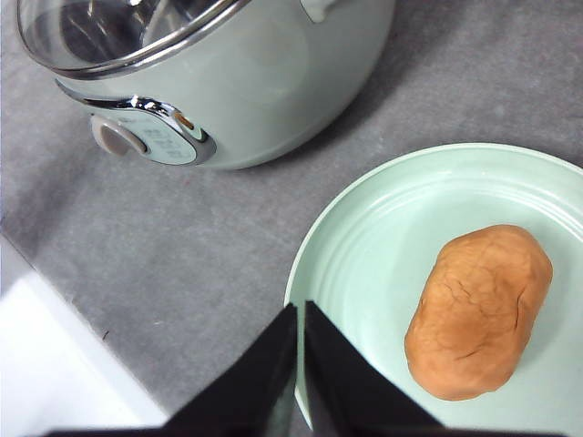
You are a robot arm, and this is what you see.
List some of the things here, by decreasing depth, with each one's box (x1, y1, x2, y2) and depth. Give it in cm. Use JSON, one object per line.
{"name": "glass pot lid", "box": [17, 0, 250, 78], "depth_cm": 29.5}
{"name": "light green plate", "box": [285, 144, 583, 436], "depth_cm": 26.7}
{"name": "brown bread roll", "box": [404, 225, 553, 401], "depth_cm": 18.4}

